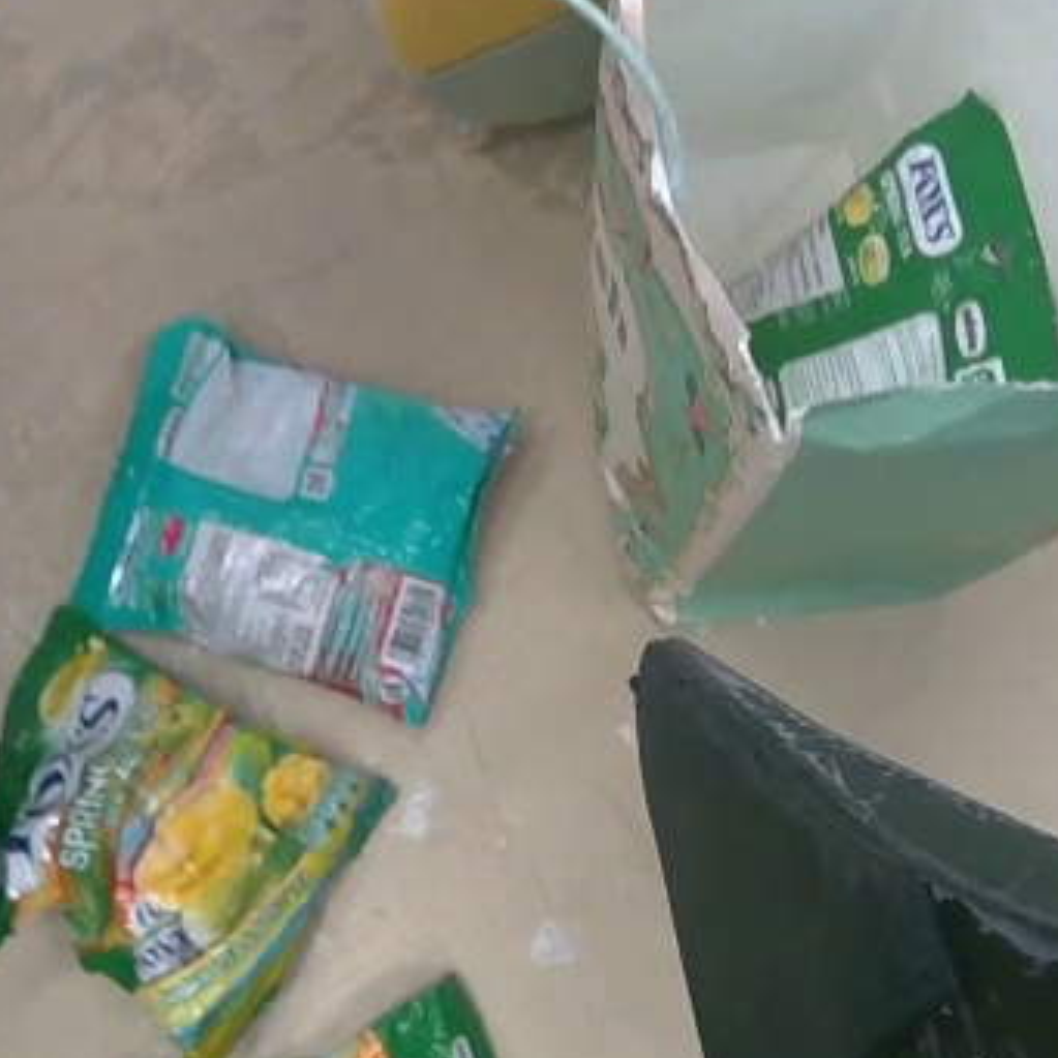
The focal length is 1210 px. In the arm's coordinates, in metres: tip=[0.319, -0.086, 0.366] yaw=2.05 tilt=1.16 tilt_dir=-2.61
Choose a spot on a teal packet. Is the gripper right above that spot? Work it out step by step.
Teal packet: at (290, 510)
Going straight down, the gripper lands at: (452, 814)
Offset right in the image ~ -0.059 m
Offset up in the image ~ 0.114 m
Image right, in the arm's axes = (cos(yaw), sin(yaw)) = (cos(2.05), sin(2.05)) = (-0.461, 0.887)
Image up, in the arm's axes = (-sin(yaw), cos(yaw)) = (-0.887, -0.461)
Move = offset right * image right + offset up * image up = -0.059 * (-0.461, 0.887) + 0.114 * (-0.887, -0.461) = (-0.074, -0.105) m
New position = tip + move = (0.319, -0.086) + (-0.074, -0.105) = (0.245, -0.191) m
Length of the move = sqrt((-0.074)**2 + (-0.105)**2) = 0.128 m
Lined up (within 0.02 m)? 0.128 >= 0.02, so no
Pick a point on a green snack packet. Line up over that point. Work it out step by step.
Green snack packet: at (187, 842)
Going straight down, the gripper lands at: (452, 814)
Offset right in the image ~ -0.091 m
Offset up in the image ~ -0.012 m
Image right, in the arm's axes = (cos(yaw), sin(yaw)) = (cos(2.05), sin(2.05)) = (-0.461, 0.887)
Image up, in the arm's axes = (-sin(yaw), cos(yaw)) = (-0.887, -0.461)
Move = offset right * image right + offset up * image up = -0.091 * (-0.461, 0.887) + (-0.012) * (-0.887, -0.461) = (0.053, -0.075) m
New position = tip + move = (0.319, -0.086) + (0.053, -0.075) = (0.372, -0.161) m
Length of the move = sqrt(0.053**2 + (-0.075)**2) = 0.092 m
Lined up already (within 0.02 m)? 0.092 >= 0.02, so no
